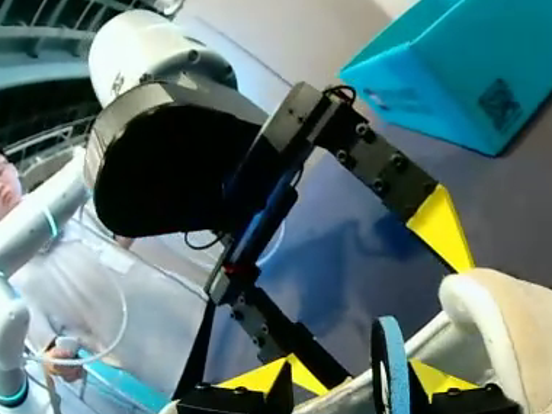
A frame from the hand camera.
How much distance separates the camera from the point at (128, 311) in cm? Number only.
78
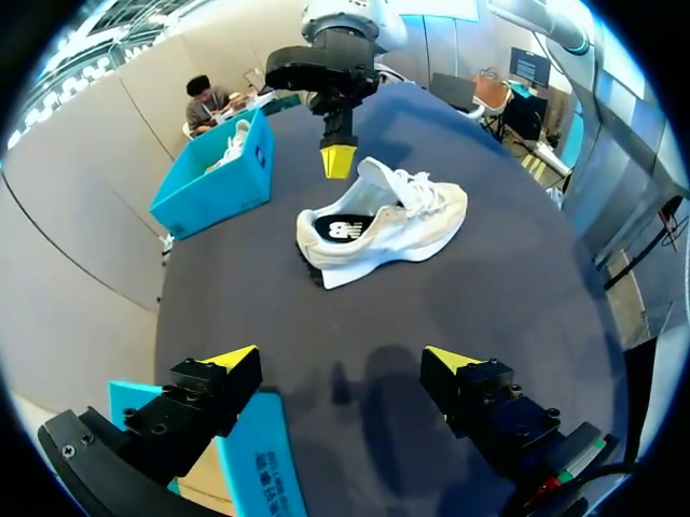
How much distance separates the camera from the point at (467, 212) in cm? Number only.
37
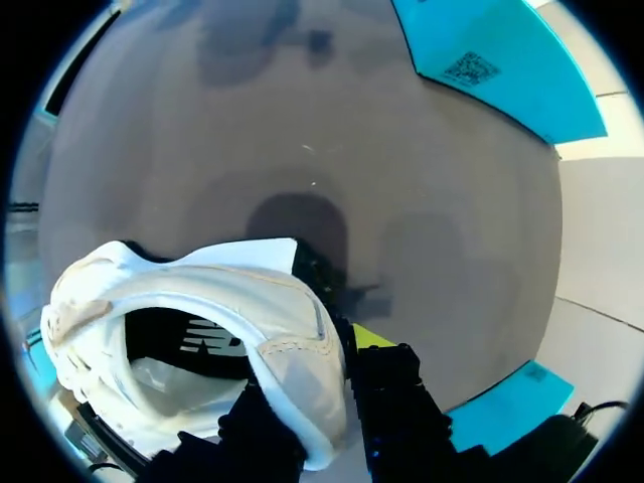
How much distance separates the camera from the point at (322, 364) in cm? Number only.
7
